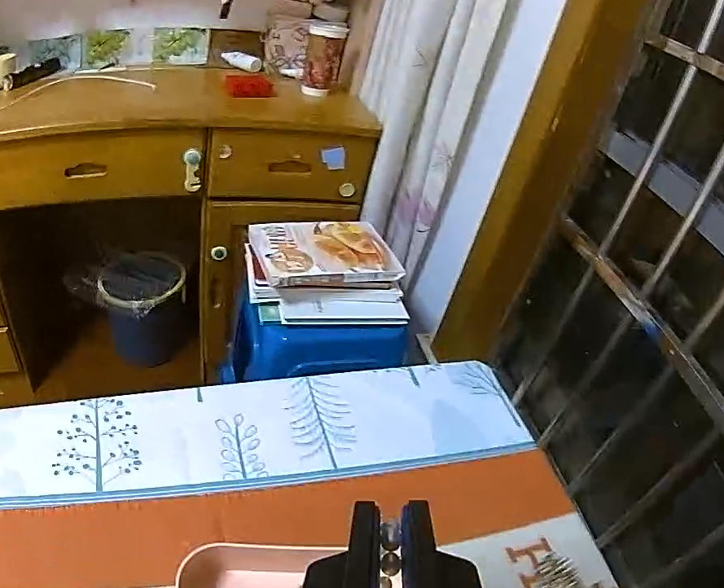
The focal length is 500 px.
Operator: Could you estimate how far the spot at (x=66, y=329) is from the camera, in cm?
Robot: Depth: 130.5 cm.
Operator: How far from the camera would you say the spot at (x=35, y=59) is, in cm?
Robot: Somewhere near 108.1 cm.
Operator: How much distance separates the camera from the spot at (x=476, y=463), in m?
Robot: About 0.462 m.
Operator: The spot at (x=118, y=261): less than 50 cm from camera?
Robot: No.
